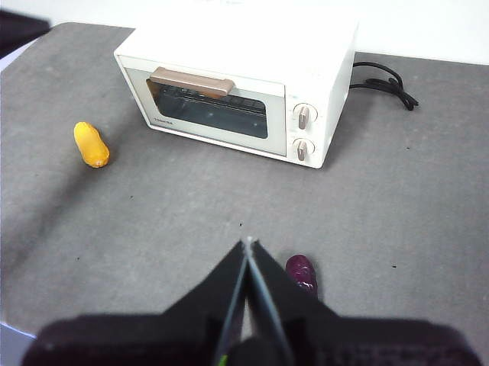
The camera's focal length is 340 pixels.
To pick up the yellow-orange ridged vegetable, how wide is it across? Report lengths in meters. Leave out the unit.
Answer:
0.045
